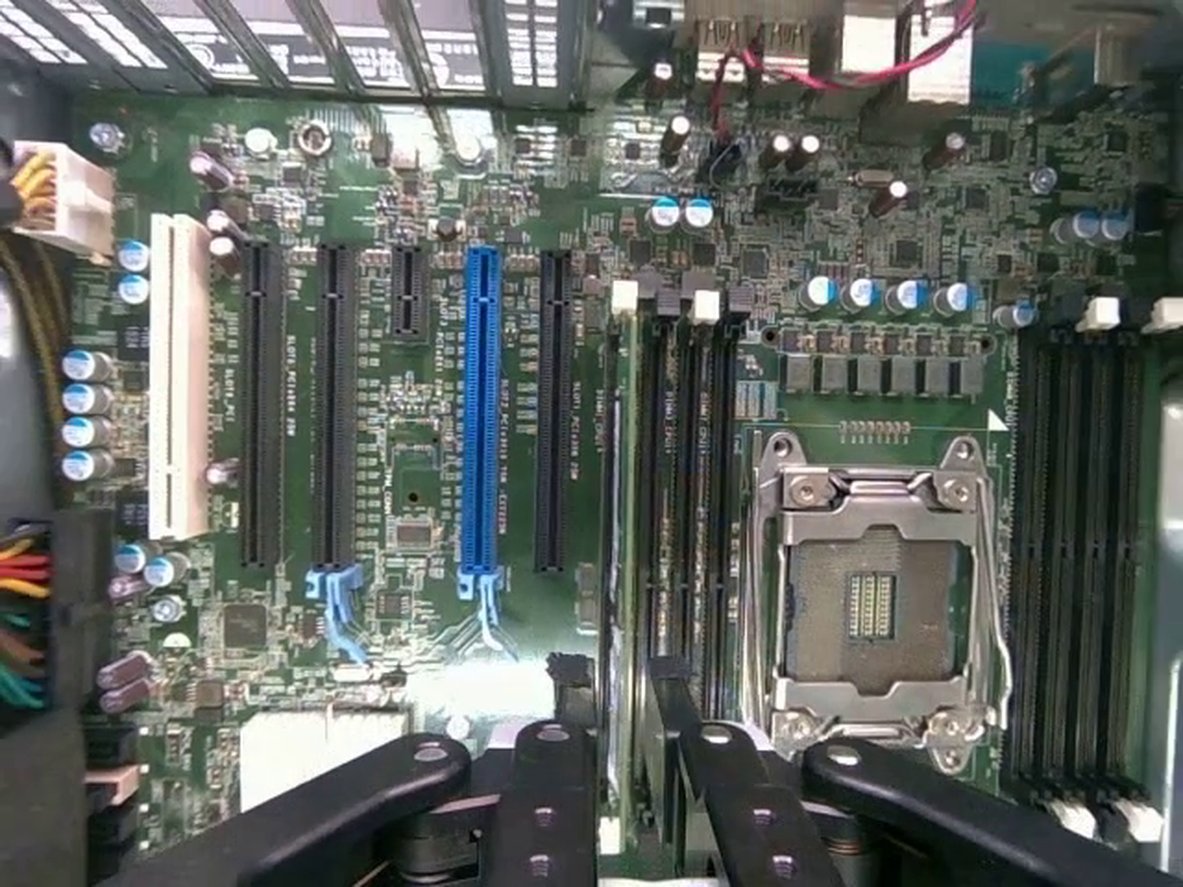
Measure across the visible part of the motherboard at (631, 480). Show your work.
True size ≈ 28.0 cm
Edge pixels: (67, 474), (1045, 486)
Apparent size = √((1045 − 67)² + (486 − 474)²) = 978 px
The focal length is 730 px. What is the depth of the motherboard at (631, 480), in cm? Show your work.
Depth = focal length × true size / apparent size = 730 × 28.0 / 978 = 20.9 cm
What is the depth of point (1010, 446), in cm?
22.0
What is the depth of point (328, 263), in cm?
19.8
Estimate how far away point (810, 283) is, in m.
0.207
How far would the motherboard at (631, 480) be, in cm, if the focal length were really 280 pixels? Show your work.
Depth = focal length × true size / apparent size = 280 × 28.0 / 978 = 8.0 cm
